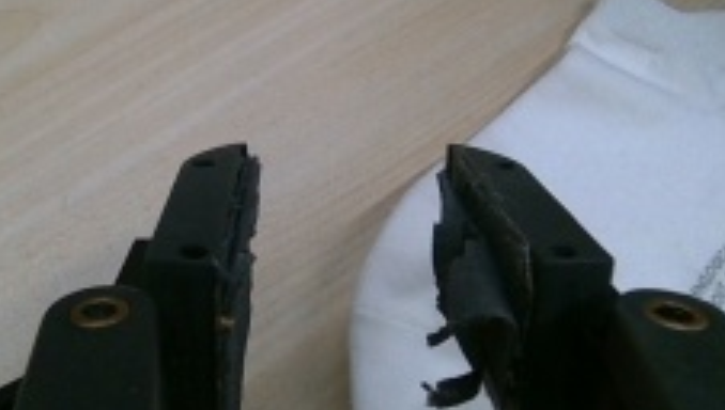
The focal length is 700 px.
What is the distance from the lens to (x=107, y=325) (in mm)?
67

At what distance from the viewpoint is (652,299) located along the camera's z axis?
2.99 inches

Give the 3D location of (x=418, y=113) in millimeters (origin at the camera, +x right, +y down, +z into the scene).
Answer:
(14, -23, 176)

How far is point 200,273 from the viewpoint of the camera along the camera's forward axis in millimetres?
73

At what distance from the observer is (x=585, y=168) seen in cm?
17.5

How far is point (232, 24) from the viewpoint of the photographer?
17.6 cm

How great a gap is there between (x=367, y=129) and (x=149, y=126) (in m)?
0.05

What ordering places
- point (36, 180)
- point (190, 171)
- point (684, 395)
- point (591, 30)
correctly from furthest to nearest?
point (591, 30) → point (36, 180) → point (190, 171) → point (684, 395)

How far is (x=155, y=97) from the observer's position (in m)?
0.16

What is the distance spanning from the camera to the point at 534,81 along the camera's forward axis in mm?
192

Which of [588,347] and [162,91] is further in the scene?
[162,91]

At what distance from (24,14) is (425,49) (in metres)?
0.10

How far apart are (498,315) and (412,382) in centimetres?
5.5

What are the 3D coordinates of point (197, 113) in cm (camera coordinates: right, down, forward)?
(-3.9, -2.2, 16.0)

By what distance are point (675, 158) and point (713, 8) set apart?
2.83 inches

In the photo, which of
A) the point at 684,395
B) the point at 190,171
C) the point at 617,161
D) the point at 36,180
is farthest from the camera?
the point at 617,161

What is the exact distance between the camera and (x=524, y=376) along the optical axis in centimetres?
7.8

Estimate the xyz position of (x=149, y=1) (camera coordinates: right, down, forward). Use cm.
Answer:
(-5.6, -5.3, 17.3)

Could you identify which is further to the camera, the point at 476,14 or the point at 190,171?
the point at 476,14

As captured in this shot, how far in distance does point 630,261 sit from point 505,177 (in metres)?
0.08

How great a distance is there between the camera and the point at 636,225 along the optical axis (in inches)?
6.80

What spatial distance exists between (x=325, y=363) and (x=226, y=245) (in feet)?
0.22

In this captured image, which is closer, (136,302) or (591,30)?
(136,302)
